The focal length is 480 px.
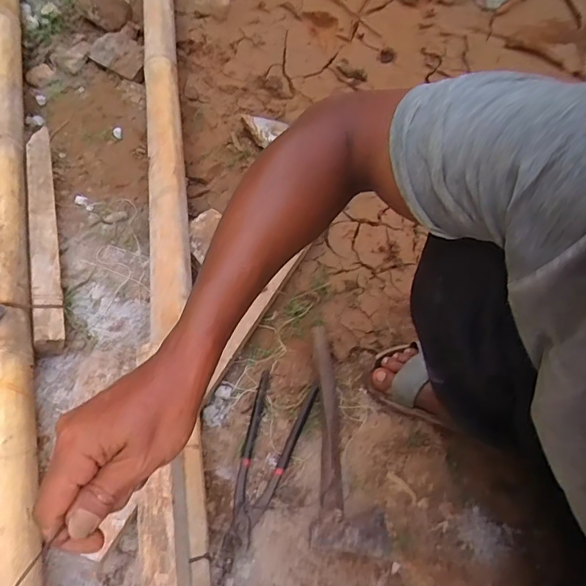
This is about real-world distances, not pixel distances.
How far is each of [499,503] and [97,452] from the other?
524 mm

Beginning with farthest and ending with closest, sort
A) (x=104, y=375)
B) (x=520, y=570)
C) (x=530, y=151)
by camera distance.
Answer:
(x=104, y=375), (x=520, y=570), (x=530, y=151)

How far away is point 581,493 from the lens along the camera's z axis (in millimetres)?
306

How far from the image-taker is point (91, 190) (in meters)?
0.834

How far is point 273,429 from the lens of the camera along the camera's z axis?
63.4 centimetres

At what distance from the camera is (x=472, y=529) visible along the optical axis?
0.582m

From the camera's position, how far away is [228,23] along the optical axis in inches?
42.95

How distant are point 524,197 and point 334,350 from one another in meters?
0.499

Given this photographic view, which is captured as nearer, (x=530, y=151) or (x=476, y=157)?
(x=530, y=151)

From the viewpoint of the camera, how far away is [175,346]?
297mm

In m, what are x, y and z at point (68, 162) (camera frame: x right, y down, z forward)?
(-0.402, -0.234, 0.857)

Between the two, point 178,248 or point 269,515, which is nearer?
point 269,515

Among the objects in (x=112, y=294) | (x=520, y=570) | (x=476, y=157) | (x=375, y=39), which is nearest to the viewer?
(x=476, y=157)

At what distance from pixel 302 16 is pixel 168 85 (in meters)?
0.475

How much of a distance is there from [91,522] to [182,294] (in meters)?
0.372

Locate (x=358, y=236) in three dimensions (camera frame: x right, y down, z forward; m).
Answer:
(0.113, -0.097, 0.824)

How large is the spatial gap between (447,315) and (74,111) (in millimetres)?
853

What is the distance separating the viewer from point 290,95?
100.8 centimetres

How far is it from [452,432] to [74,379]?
512 mm

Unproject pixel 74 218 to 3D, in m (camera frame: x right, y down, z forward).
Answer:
(-0.361, -0.124, 0.794)

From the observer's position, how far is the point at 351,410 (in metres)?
0.657

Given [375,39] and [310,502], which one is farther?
[375,39]

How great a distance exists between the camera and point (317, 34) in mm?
1108
